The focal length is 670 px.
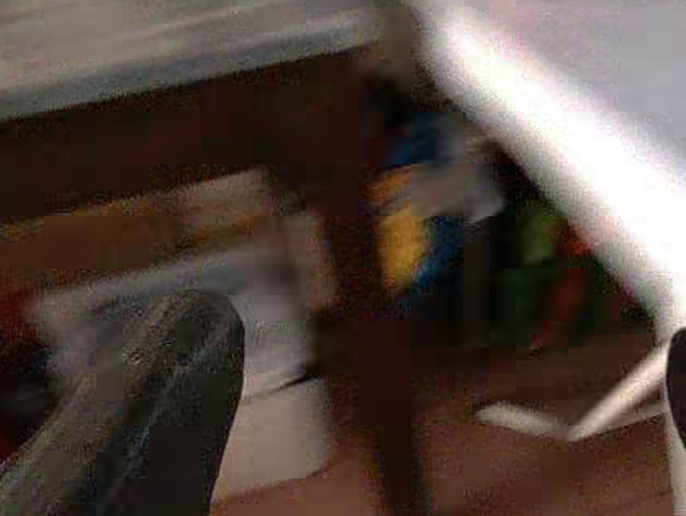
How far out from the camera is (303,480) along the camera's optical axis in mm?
988

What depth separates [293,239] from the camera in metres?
0.963

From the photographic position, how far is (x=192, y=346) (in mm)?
85

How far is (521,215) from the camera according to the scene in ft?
2.928

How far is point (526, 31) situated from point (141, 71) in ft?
0.703

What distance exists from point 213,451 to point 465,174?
0.777 metres

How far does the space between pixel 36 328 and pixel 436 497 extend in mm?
646

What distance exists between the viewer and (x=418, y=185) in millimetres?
829

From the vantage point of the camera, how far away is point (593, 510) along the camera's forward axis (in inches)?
32.58

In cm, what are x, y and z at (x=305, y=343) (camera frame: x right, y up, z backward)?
(-4.8, -11.3, -88.1)

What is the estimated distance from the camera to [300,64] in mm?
407

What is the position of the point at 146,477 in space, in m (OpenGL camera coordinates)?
(-0.019, -0.022, -0.067)

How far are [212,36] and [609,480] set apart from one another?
30.04 inches

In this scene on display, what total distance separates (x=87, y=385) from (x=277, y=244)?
34.55 inches

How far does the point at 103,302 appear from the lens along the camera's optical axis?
978 millimetres

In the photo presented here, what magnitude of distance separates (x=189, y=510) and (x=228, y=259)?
89.2cm

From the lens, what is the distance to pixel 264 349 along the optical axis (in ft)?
2.816

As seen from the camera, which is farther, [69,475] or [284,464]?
[284,464]

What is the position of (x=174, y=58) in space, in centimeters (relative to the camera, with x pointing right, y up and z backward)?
(-9.3, 11.1, -38.8)
